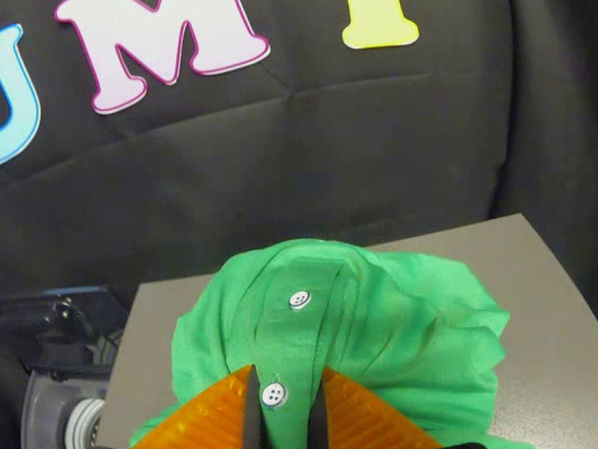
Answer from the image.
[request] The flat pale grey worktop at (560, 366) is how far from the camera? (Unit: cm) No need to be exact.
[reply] 17cm, roughly.
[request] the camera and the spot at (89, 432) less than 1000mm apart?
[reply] Yes.
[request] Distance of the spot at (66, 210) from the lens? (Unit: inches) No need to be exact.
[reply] The camera is 26in from the spot at (66, 210).
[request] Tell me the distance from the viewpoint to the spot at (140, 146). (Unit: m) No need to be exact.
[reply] 0.63m from the camera.
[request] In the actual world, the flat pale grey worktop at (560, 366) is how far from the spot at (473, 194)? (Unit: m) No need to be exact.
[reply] About 0.76m apart.
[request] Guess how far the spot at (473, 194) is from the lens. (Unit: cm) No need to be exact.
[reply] It's roughly 85cm from the lens.
